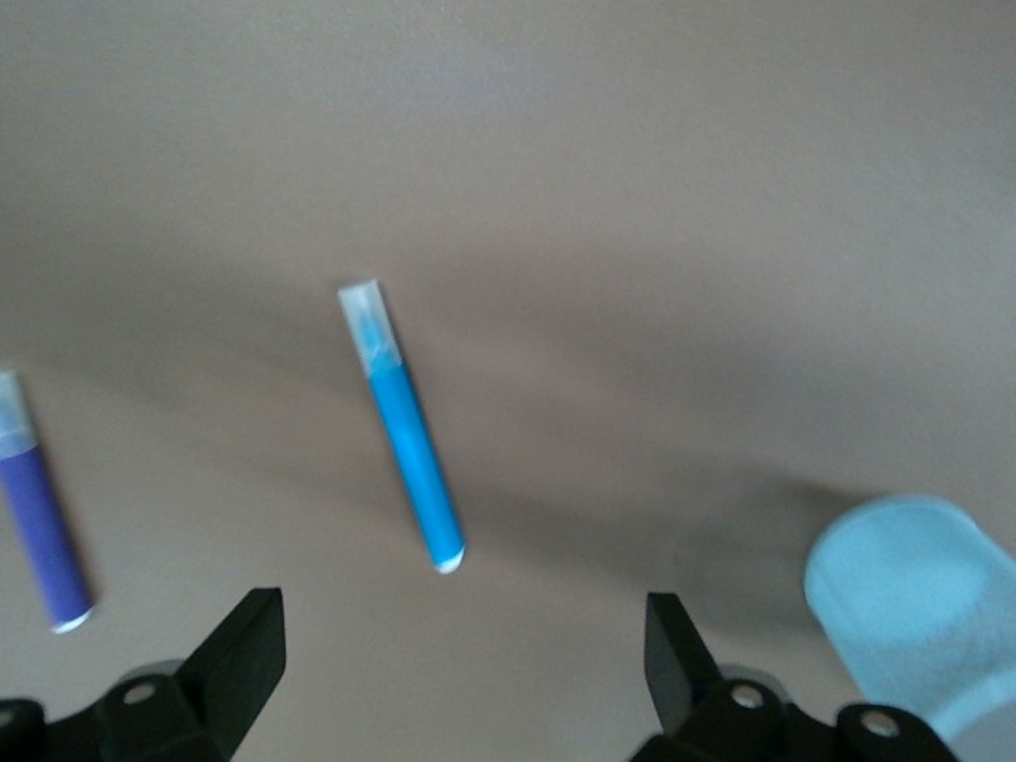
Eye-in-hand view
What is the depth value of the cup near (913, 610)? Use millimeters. 288 millimeters.
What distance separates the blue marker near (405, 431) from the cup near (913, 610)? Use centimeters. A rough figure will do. 25 centimeters.
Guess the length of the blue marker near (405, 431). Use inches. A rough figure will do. 5 inches.
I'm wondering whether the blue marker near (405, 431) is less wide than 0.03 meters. Yes.
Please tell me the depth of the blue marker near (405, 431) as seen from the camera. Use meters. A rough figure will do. 0.26 meters.
